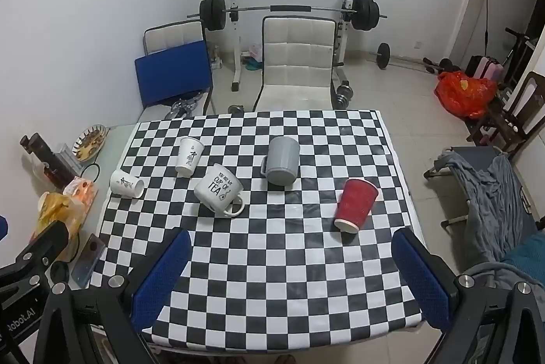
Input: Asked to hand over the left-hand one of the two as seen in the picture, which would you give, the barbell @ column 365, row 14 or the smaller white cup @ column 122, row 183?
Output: The smaller white cup
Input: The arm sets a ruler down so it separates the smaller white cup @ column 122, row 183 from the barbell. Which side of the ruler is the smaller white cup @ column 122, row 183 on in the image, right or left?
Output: Left
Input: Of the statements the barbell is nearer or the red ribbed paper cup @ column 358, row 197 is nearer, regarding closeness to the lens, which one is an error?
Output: The barbell is nearer
